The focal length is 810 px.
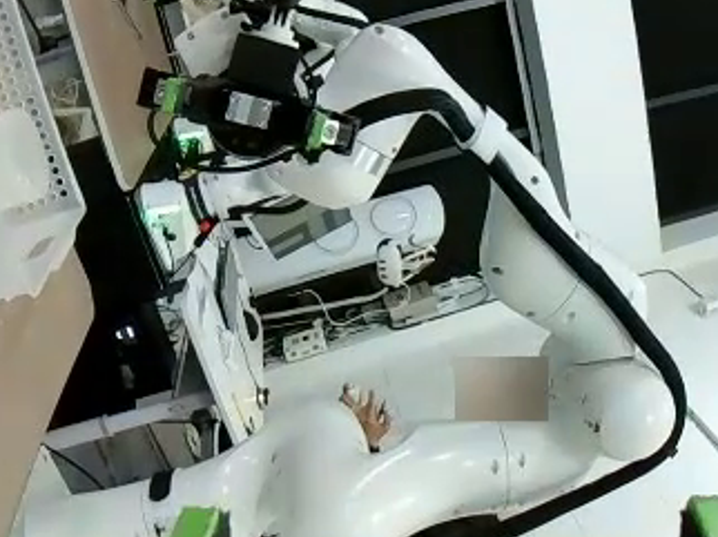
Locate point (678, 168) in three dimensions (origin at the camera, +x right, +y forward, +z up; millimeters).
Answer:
(2075, 4962, 671)

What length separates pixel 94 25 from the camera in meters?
1.76

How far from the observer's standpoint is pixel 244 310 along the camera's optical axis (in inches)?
104.75

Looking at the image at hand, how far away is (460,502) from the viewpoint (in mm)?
797

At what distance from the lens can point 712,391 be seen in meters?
3.63

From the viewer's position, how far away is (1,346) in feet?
2.10

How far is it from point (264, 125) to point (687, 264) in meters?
4.72

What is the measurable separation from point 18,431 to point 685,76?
193.54 inches

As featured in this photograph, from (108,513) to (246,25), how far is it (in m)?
0.53

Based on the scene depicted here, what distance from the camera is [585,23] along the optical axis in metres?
4.48

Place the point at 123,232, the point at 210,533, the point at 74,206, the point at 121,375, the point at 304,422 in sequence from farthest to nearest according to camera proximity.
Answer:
the point at 121,375 > the point at 123,232 > the point at 304,422 > the point at 74,206 > the point at 210,533

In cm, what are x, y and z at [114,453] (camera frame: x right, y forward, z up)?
(-102.2, 318.9, -75.1)

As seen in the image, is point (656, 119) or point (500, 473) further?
point (656, 119)

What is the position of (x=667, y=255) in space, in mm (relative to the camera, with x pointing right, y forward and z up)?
(2008, 5009, 96)

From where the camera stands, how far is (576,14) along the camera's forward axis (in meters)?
4.45

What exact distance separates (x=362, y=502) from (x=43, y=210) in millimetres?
411

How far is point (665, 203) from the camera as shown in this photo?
505.3 centimetres

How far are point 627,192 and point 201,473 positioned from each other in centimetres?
454.2

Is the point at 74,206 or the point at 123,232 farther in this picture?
the point at 123,232

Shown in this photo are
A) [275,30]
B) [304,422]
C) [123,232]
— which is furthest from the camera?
[123,232]

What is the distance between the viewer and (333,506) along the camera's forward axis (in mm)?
747

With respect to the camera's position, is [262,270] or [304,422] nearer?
[304,422]

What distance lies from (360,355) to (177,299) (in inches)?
123.22
